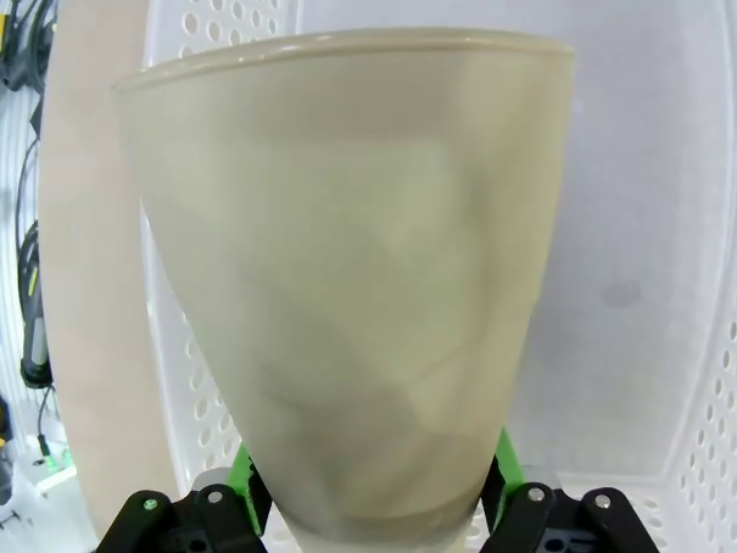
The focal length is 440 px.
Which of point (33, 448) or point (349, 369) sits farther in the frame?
point (33, 448)

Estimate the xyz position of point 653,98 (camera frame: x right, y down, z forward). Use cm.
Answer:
(11.1, -7.2, 13.8)

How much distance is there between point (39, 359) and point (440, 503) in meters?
0.538

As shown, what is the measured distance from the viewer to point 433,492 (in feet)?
0.292

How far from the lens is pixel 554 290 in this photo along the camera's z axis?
0.162 m

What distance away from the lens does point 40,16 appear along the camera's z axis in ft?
1.185

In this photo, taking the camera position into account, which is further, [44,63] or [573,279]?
[44,63]

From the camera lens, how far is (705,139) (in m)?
0.134

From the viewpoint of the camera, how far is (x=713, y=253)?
139mm

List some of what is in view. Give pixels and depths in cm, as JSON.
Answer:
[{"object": "basket floor", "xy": [662, 234], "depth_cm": 14.6}, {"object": "cup", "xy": [358, 260], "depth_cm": 5.6}]

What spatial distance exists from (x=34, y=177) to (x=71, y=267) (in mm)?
331

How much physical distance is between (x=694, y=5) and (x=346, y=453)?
0.212 meters

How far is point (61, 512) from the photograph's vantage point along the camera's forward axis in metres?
0.400

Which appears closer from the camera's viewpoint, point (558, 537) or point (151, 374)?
point (558, 537)

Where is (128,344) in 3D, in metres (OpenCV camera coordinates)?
(-0.142, 0.038, 0.232)

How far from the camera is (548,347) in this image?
166 millimetres

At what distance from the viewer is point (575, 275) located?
159 millimetres

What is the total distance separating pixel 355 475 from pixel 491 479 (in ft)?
0.149
